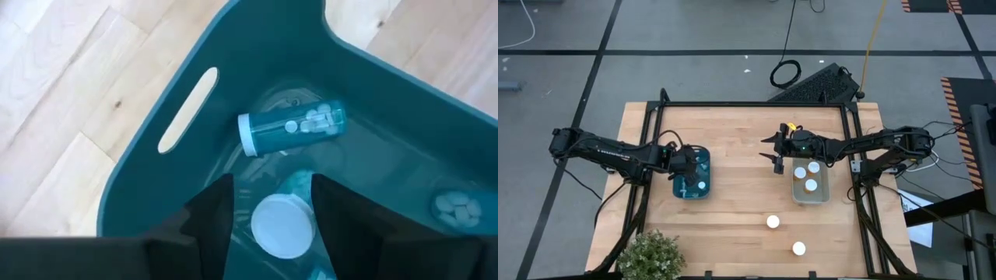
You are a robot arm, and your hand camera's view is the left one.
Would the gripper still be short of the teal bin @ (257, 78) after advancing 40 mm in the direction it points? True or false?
True
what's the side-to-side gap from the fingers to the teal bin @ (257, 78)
7 mm left
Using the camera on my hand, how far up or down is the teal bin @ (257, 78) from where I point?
40 mm up
